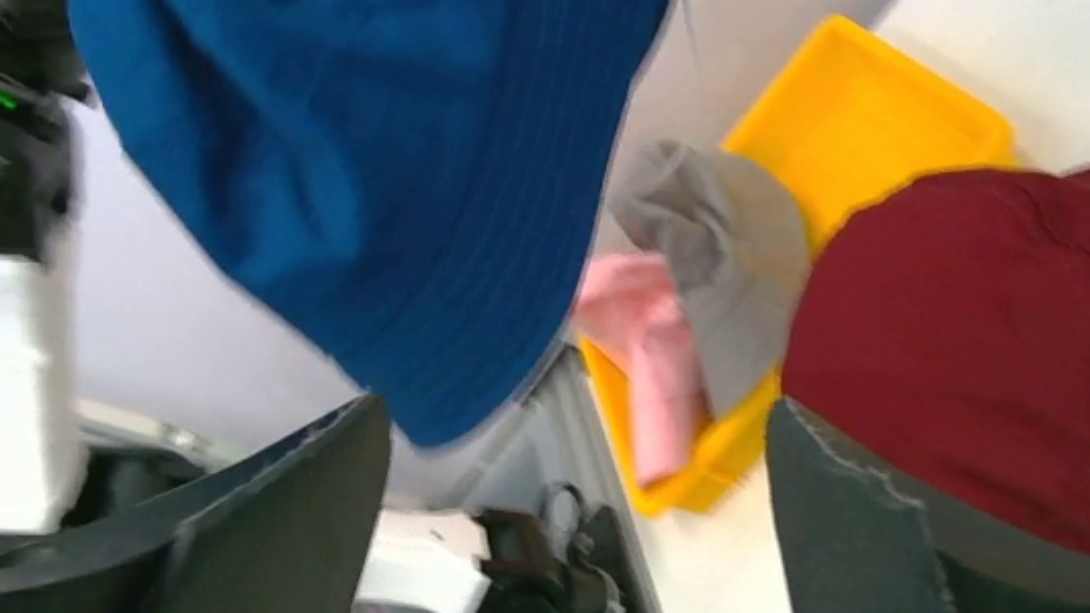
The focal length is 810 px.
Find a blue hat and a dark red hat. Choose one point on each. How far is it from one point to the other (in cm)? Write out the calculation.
Blue hat: pixel (367, 35), depth ≈ 21.4 cm
Dark red hat: pixel (1041, 341), depth ≈ 23.4 cm
Gap in the image plane ≈ 20.8 cm
Depth gap = 23.4 − 21.4 = 2.0 cm
Straight-line distance = √(gap in the image plane² + depth gap²) = √(20.8² + 2.0²) = 20.9 cm
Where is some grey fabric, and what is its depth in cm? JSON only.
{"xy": [726, 228], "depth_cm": 59.4}
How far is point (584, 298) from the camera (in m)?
0.63
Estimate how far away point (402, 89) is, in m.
0.22
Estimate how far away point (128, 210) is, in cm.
69.9
